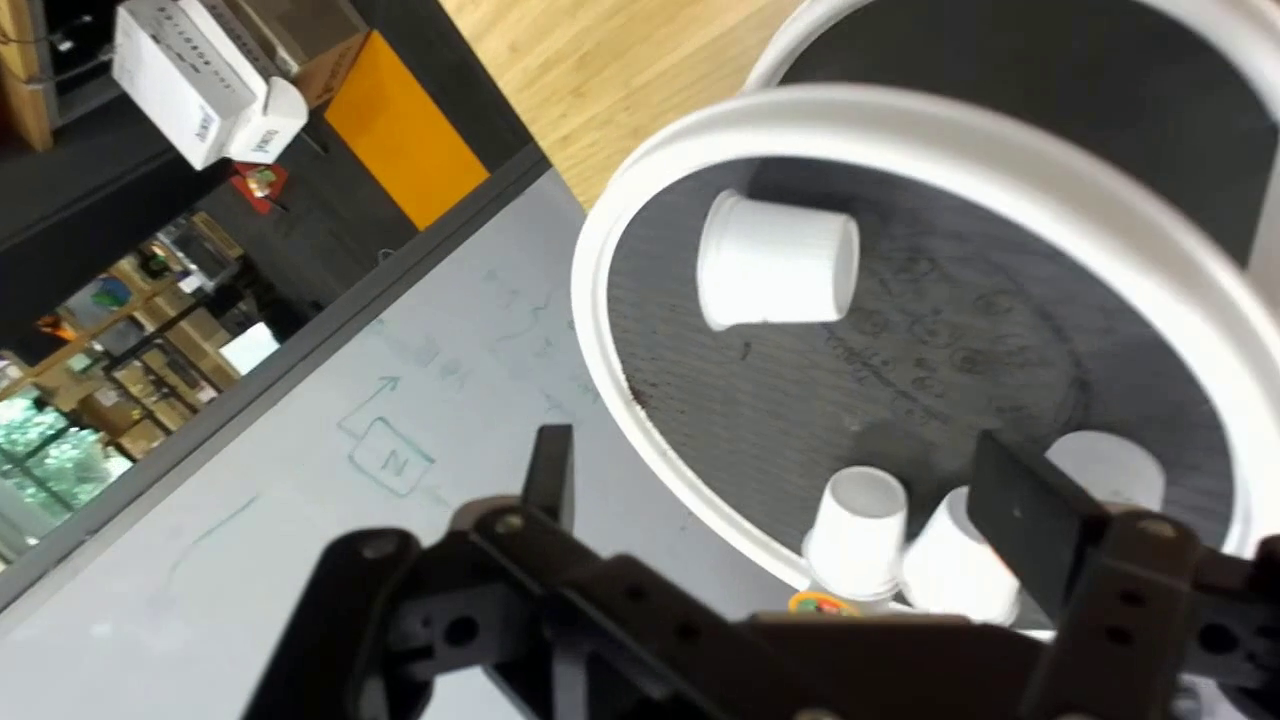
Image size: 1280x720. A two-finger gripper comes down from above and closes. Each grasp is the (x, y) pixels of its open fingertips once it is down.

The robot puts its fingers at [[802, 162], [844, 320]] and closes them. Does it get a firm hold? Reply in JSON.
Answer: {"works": true}

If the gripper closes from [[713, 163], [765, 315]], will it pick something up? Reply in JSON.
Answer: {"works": true}

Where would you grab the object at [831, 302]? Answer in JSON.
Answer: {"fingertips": [[697, 164], [879, 323]]}

